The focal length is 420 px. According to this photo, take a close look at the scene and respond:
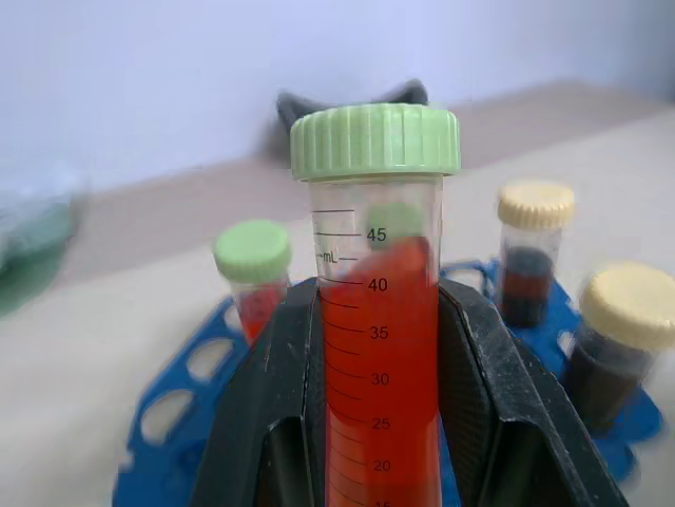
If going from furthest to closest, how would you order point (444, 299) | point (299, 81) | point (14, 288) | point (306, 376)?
point (299, 81) > point (14, 288) > point (444, 299) > point (306, 376)

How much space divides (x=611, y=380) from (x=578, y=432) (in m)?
0.126

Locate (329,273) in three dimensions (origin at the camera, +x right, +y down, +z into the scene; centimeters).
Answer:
(-0.2, 0.4, 8.2)

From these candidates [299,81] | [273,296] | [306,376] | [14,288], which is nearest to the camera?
[306,376]

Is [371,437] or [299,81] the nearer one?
[371,437]

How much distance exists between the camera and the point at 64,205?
44.2cm

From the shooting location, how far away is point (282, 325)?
0.247 feet

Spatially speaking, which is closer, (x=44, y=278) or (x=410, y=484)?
(x=410, y=484)

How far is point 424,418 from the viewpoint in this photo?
85 millimetres

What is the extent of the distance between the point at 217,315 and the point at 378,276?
19.7cm

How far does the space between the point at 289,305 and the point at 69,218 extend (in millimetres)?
443

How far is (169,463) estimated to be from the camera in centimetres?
18.6

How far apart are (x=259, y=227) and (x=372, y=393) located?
0.425 ft

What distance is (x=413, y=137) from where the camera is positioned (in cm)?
7.1

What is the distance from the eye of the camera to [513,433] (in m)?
0.057

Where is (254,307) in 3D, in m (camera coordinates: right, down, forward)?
(-0.039, 0.025, 0.197)

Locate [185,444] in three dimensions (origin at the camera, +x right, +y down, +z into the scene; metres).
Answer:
(-0.071, 0.088, 0.191)

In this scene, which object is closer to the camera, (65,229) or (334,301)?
(334,301)

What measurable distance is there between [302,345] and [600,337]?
13.1cm

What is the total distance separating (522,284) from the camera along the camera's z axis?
0.213 m

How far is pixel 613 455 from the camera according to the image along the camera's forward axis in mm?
173

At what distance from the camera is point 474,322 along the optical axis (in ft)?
0.243

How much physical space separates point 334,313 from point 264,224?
0.408ft
